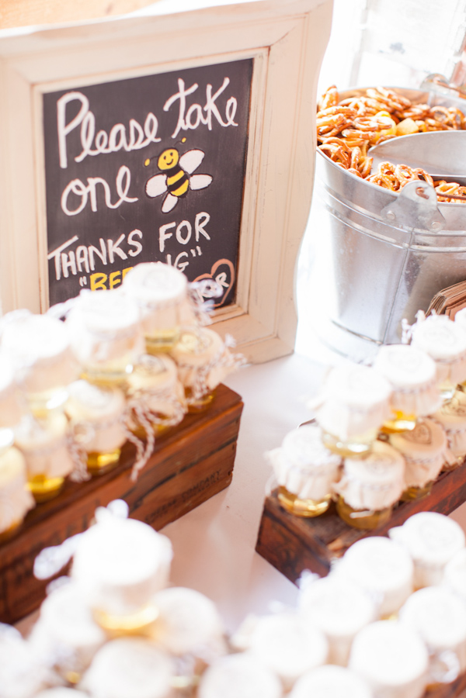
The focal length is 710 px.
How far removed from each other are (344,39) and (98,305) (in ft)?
3.93

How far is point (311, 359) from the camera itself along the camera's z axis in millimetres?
1146

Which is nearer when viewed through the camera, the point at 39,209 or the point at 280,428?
the point at 39,209

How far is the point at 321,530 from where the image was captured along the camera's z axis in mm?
722

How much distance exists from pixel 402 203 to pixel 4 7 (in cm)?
70

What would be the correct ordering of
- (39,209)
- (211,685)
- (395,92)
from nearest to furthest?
(211,685)
(39,209)
(395,92)

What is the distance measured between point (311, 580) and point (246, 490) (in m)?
0.28

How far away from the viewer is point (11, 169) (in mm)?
760

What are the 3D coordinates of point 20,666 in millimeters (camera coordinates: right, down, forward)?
(-154, 231, 519)

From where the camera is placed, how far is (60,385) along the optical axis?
25.2 inches

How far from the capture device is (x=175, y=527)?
2.75 ft

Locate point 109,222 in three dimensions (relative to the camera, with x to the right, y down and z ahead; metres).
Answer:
(-0.15, -0.16, 0.88)

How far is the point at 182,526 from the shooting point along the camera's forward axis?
0.84 m

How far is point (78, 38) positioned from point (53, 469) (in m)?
0.43

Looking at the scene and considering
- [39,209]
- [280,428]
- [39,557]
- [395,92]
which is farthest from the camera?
[395,92]

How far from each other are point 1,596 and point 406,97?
44.3 inches

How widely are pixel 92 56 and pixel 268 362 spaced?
54 centimetres

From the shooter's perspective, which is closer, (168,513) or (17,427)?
(17,427)

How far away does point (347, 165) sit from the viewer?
111 cm

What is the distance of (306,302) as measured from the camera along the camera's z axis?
125 cm

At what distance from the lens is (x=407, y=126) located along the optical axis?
127 cm

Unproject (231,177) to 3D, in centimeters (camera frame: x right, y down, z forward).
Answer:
(0, -23, 97)

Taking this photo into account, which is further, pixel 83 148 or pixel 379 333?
pixel 379 333
